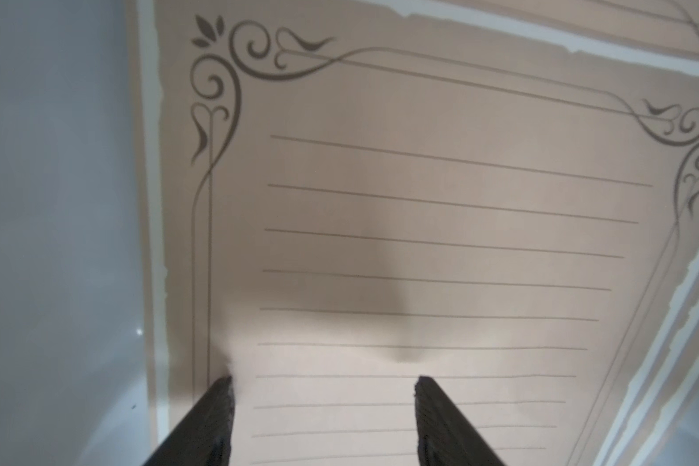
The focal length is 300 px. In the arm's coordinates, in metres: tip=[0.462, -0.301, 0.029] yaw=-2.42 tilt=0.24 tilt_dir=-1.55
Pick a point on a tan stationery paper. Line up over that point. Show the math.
Tan stationery paper: at (442, 197)
Going straight down, the gripper lands at: (320, 371)
Offset right in the picture ≈ 0.038 m
Offset up in the picture ≈ 0.057 m
Picture right, in the arm's axes = (cos(yaw), sin(yaw)) = (cos(-2.42), sin(-2.42)) = (-0.751, -0.661)
Picture up, in the arm's axes = (-sin(yaw), cos(yaw)) = (0.661, -0.751)
Move = offset right * picture right + offset up * picture up = 0.038 * (-0.751, -0.661) + 0.057 * (0.661, -0.751) = (0.009, -0.068) m
New position = tip + move = (0.462, -0.301) + (0.009, -0.068) = (0.471, -0.369) m
Distance to move = sqrt(0.009^2 + (-0.068)^2) = 0.069 m
Lined up to begin with (within 0.02 m)? 0.069 >= 0.02, so no
